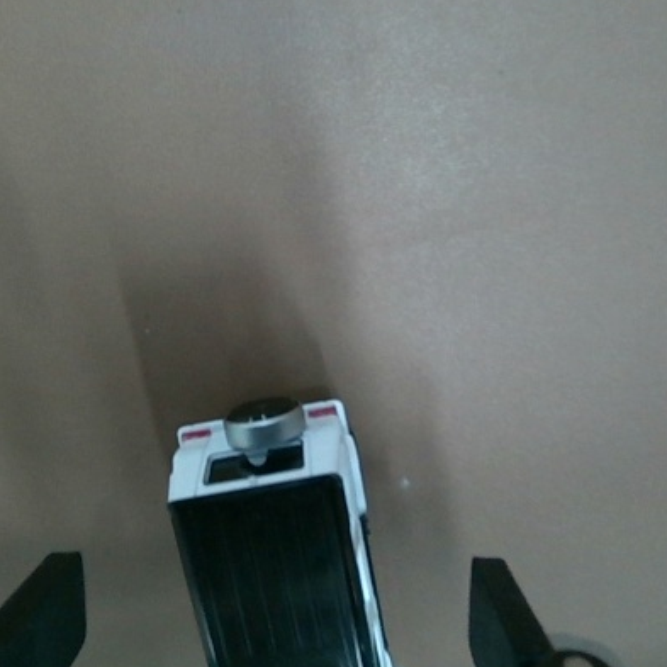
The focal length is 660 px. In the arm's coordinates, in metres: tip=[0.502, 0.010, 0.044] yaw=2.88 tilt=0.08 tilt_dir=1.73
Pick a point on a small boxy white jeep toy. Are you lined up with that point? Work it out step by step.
Small boxy white jeep toy: pixel (279, 596)
Going straight down, the gripper lands at: (283, 574)
Error right in the picture ≈ -0.001 m
Error up in the picture ≈ -0.004 m
Picture right, in the arm's axes = (cos(yaw), sin(yaw)) = (cos(2.88), sin(2.88)) = (-0.966, 0.259)
Picture up, in the arm's axes = (-sin(yaw), cos(yaw)) = (-0.259, -0.966)
Move = error right × picture right + error up × picture up = -0.001 × (-0.966, 0.259) + (-0.004) × (-0.259, -0.966) = (0.002, 0.004) m
Goal = tip + move = (0.502, 0.010) + (0.002, 0.004) = (0.504, 0.014) m
Distance to move = √(0.002² + 0.004²) = 0.004 m
Lined up (within 0.02 m)? 0.004 < 0.02, so yes
